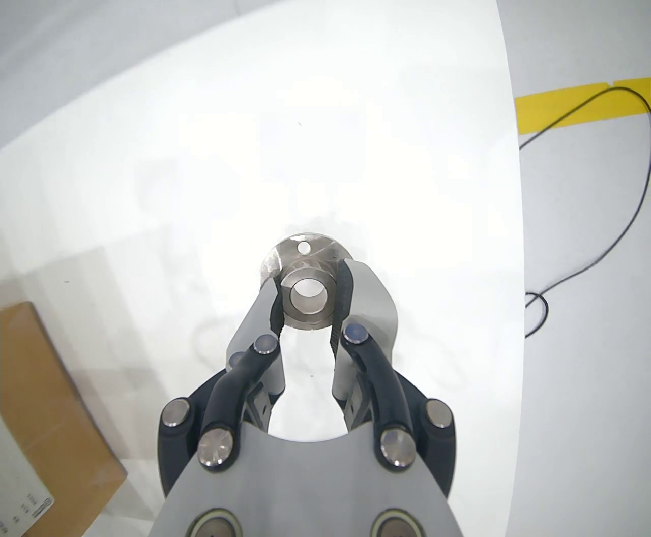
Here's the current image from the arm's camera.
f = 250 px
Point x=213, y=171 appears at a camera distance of 0.16m.
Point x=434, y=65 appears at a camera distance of 0.13m.
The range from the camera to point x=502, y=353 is 0.17m.
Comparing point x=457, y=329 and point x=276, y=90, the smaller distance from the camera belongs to point x=276, y=90.
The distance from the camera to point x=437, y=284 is 0.17m.
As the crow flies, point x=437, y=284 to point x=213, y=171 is 0.17m.
